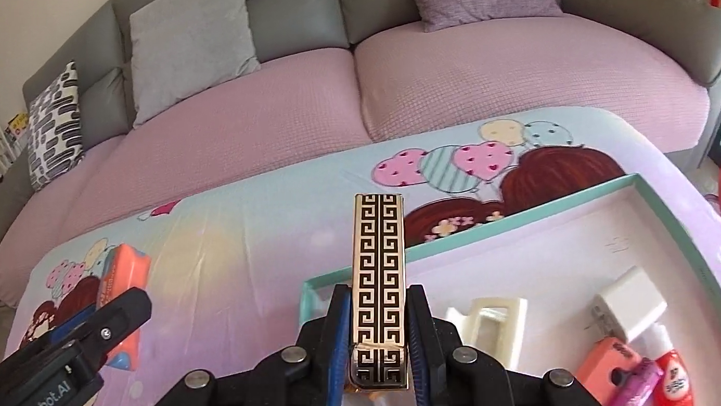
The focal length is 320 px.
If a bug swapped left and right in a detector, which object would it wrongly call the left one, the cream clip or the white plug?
The white plug

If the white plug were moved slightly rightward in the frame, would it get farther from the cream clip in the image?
Yes

